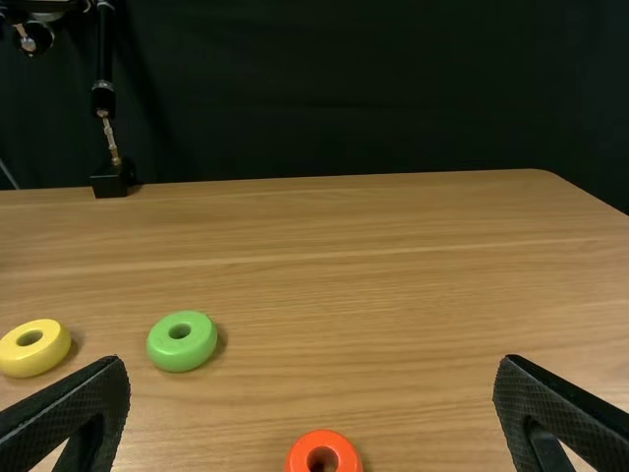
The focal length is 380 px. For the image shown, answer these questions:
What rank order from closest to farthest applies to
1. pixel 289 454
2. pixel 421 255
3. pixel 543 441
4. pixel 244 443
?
pixel 543 441 → pixel 289 454 → pixel 244 443 → pixel 421 255

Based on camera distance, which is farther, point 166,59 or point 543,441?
point 166,59

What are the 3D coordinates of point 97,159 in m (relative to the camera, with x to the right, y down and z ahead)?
(-0.380, -0.141, 0.684)

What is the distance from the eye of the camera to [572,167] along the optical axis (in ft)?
2.351

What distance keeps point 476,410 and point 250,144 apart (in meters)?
0.561

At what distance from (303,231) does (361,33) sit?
35.7 cm

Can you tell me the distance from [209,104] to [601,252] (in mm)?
602

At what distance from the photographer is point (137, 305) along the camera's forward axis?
0.355 metres

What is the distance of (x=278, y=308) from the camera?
0.349 m

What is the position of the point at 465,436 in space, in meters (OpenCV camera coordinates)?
(0.100, 0.127, 0.241)

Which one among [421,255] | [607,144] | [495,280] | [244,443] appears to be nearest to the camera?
[244,443]

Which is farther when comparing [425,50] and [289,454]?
[425,50]

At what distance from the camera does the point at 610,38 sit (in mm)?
613

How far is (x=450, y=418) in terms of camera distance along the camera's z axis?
252mm

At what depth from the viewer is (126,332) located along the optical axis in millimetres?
324

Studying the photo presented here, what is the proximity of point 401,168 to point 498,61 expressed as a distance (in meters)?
0.233

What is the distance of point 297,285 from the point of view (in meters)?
0.376

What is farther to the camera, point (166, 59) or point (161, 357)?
point (166, 59)

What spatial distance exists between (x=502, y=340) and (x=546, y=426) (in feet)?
0.876

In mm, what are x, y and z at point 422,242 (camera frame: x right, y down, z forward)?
(133, 5, 446)

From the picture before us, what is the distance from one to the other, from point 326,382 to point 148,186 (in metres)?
0.448

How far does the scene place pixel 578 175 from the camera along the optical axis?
725 millimetres

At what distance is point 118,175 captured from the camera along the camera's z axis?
1.819 feet
